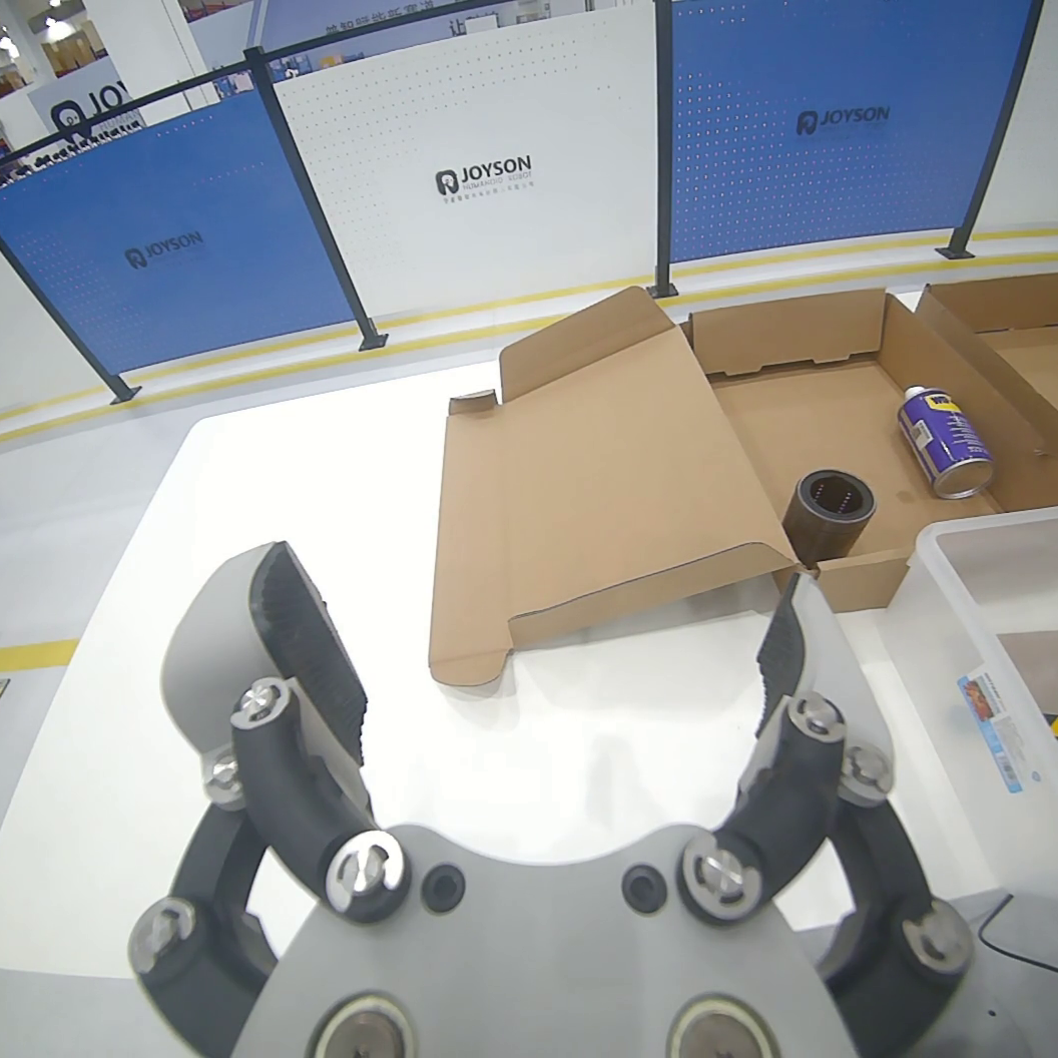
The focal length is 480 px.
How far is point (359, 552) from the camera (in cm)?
45.0
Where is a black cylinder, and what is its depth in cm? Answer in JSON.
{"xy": [830, 508], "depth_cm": 33.9}
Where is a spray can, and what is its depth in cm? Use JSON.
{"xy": [955, 461], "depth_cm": 36.1}
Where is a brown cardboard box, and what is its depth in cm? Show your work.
Pixel: (620, 483)
Opposite edges: (440, 508), (1005, 398)
Size in the image = sqrt((1005 - 440)**2 + (508 - 398)**2) = 576 px
Physical size ~ 48.8 cm
Depth = focal length * physical size / size in the image = 480 * 48.8 / 576 = 40.7 cm
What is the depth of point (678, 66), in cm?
167.7
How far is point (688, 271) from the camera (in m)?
2.305
